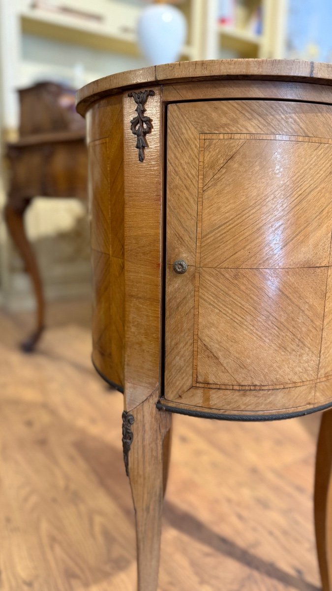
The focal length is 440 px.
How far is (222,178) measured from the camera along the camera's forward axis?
1.81 ft

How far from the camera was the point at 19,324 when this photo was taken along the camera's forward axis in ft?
7.86

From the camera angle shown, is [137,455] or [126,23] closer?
[137,455]

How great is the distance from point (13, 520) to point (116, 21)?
294 cm

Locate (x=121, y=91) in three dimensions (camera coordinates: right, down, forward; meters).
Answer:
(-0.06, -0.28, 0.59)

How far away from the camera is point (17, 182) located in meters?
1.88

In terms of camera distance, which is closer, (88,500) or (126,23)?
(88,500)

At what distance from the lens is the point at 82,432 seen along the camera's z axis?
1.41m

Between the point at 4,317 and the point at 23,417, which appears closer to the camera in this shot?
the point at 23,417

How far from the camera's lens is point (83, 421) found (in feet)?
4.82

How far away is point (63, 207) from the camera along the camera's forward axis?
2.73 metres

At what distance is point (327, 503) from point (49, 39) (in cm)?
286

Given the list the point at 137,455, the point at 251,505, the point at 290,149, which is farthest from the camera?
the point at 251,505

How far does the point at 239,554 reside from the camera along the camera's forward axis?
0.95m

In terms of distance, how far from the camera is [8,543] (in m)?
0.95

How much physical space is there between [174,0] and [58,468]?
2.80 meters

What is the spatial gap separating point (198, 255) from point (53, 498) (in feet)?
2.72

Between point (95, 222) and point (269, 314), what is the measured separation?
320 mm

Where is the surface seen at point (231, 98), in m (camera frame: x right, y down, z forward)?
(0.08, -0.24, 0.54)

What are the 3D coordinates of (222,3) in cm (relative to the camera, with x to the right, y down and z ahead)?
(38, -195, 295)

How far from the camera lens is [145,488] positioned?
2.21 ft

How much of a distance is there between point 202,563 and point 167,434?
0.29 meters

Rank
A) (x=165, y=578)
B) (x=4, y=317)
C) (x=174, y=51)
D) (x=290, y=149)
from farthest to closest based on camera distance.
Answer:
(x=4, y=317)
(x=174, y=51)
(x=165, y=578)
(x=290, y=149)
